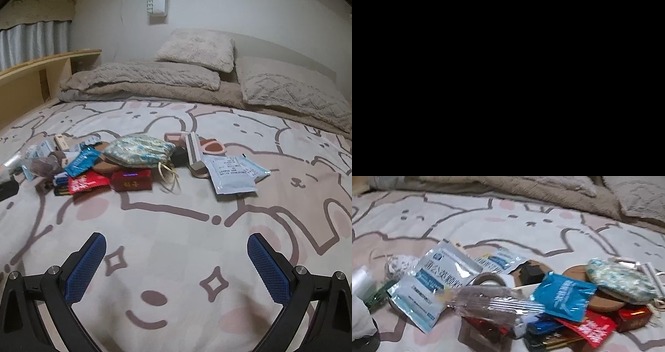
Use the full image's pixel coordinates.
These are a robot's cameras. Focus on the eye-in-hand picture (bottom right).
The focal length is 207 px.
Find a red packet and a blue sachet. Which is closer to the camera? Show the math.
Red packet: at (594, 328), depth ≈ 19.8 cm
Blue sachet: at (562, 295), depth ≈ 22.1 cm
Compare the depths: 19.8 < 22.1
Answer: red packet
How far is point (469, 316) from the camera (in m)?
0.184
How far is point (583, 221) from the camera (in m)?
0.520
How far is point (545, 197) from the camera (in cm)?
61.1
